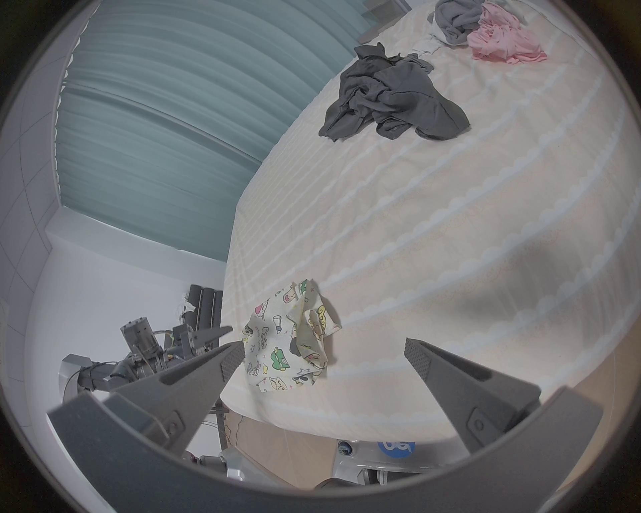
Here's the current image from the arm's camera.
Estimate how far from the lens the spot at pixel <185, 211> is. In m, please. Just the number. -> 1.62
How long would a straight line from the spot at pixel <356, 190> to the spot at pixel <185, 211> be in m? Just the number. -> 2.09
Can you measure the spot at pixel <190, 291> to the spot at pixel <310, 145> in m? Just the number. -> 2.26
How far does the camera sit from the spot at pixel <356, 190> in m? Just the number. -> 0.34
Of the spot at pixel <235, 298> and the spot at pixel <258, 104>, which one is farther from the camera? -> spot at pixel <258, 104>
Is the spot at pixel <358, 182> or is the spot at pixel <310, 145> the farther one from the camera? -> spot at pixel <310, 145>
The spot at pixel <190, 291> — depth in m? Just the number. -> 1.89
